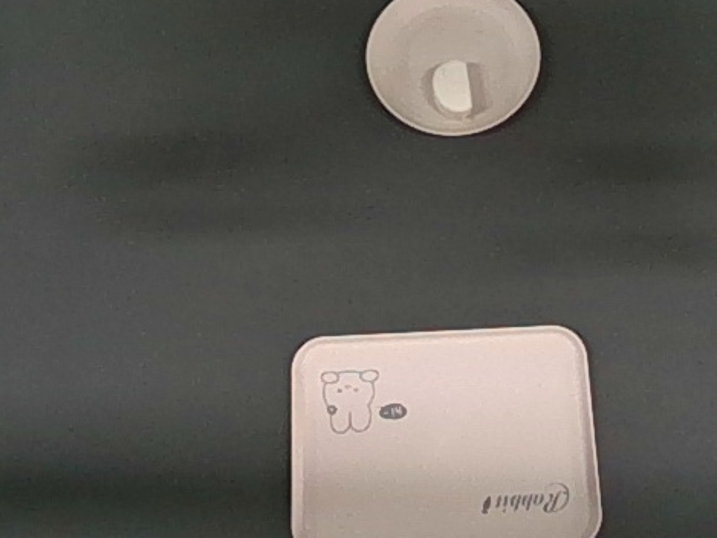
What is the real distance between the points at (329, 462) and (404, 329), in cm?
15.4
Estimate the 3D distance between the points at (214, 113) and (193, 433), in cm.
35.6
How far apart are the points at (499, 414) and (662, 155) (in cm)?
33.8
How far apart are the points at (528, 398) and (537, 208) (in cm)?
20.4
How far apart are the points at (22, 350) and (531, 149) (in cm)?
59.1
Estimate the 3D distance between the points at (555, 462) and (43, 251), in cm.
59.4
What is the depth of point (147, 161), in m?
1.129
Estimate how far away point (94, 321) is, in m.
1.068
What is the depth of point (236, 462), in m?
1.012
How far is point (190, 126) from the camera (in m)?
1.141
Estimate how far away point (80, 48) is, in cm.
117.9
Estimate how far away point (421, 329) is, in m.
1.047
